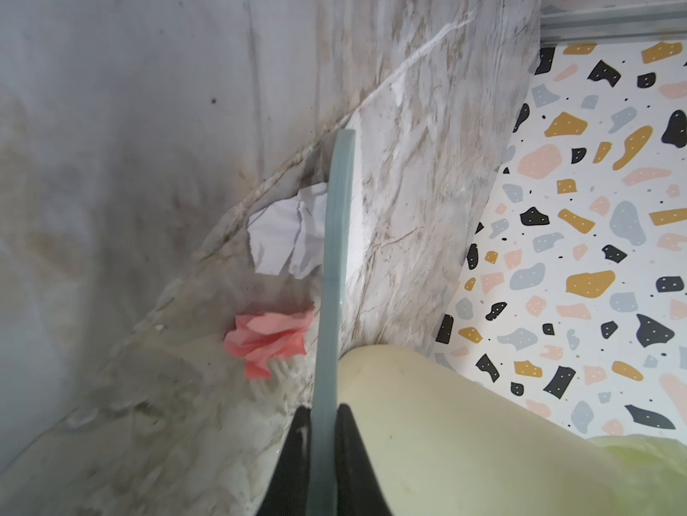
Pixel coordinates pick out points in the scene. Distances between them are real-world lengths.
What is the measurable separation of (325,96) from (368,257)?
0.12 meters

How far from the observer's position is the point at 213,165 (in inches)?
4.20

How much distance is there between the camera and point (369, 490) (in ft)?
0.20

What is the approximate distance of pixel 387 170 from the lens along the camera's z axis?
0.22 metres

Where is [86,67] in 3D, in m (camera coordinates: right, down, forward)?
(-0.068, -0.047, 0.070)

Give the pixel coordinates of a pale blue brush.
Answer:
(333,268)

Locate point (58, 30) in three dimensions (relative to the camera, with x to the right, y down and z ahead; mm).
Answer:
(-69, -52, 65)

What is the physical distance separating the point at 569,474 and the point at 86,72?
0.28 meters

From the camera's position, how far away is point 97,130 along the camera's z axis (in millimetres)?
76

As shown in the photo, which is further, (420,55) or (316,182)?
(420,55)

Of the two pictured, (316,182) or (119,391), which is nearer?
(119,391)

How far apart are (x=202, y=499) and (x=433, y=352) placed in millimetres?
533

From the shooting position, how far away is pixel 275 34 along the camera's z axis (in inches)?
4.38

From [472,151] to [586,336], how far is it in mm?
358

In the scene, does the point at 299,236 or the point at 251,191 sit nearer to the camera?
the point at 251,191

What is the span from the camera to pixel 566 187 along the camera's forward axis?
1.716ft

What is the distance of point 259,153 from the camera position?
0.399ft

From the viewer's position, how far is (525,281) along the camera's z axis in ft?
1.79
